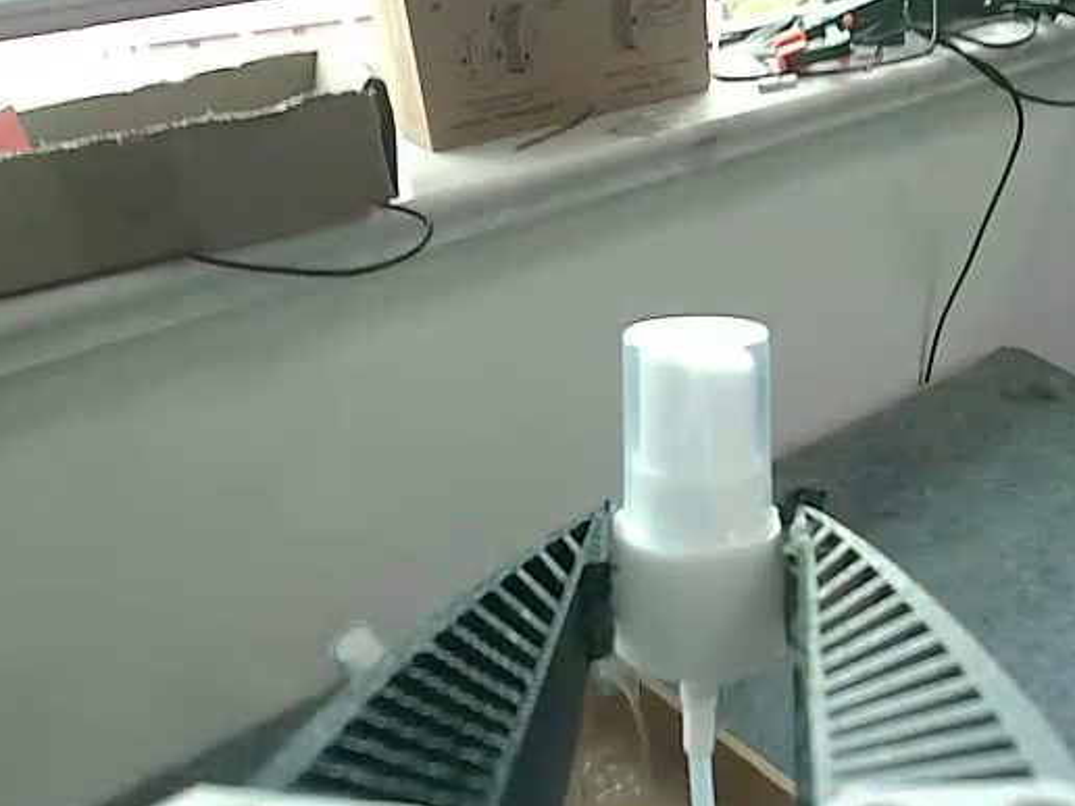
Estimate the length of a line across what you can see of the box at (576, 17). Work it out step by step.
True size ≈ 19.6 cm
Edges: (377, 23), (704, 14)
Size in the image = √((704 - 377)² + (23 - 14)²) = 327 px
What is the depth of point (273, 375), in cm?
46.3
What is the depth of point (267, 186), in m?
0.384
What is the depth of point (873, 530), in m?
0.628
